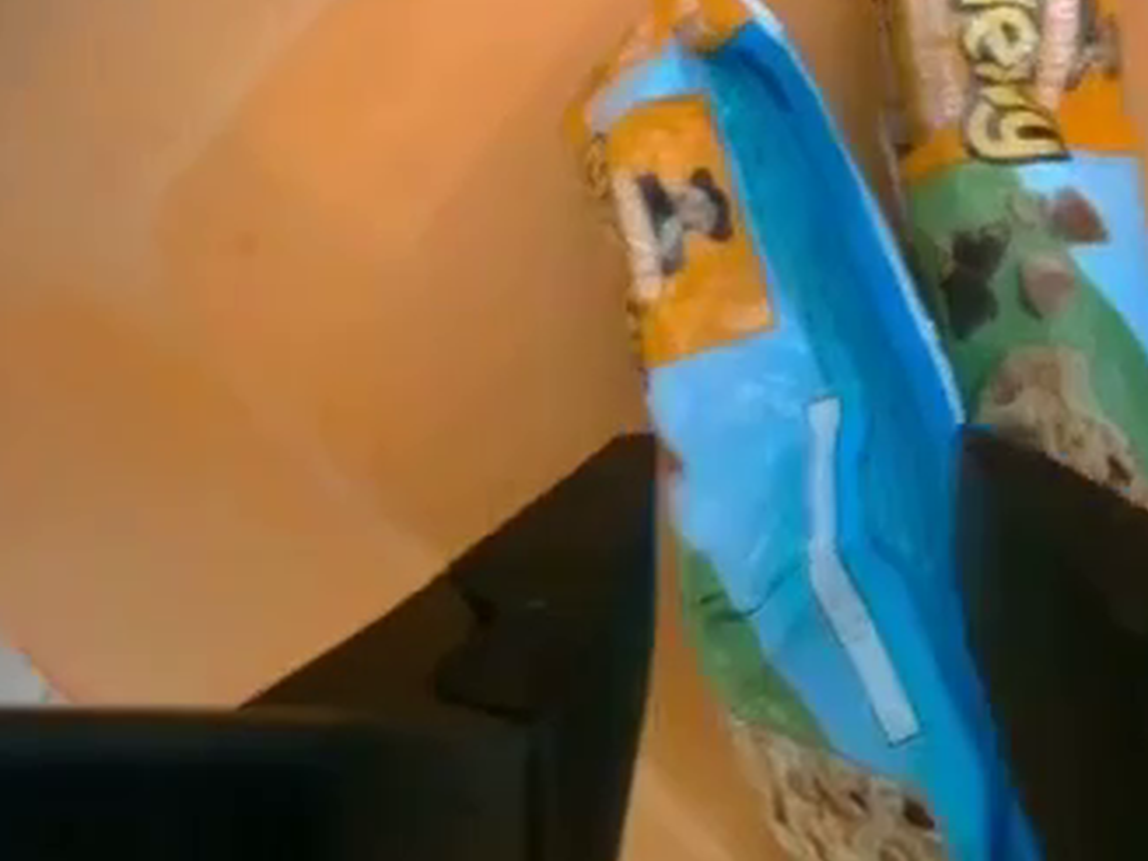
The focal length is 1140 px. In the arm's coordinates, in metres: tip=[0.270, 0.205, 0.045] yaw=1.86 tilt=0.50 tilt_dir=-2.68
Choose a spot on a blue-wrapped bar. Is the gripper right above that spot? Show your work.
Blue-wrapped bar: pixel (813, 533)
Spot straight below the gripper: (769, 474)
Gap right in the picture: about 0.005 m
Gap up in the picture: about -0.007 m
Picture right, in the arm's axes = (cos(yaw), sin(yaw)) = (cos(1.86), sin(1.86)) = (-0.285, 0.958)
Picture up, in the arm's axes = (-sin(yaw), cos(yaw)) = (-0.958, -0.285)
Move = gap right * picture right + gap up * picture up = 0.005 * (-0.285, 0.958) + (-0.007) * (-0.958, -0.285) = (0.005, 0.007) m
Goal = tip + move = (0.270, 0.205) + (0.005, 0.007) = (0.275, 0.212) m
Distance to move = sqrt(0.005^2 + 0.007^2) = 0.009 m
Lined up (within 0.02 m)? 0.009 < 0.02, so yes
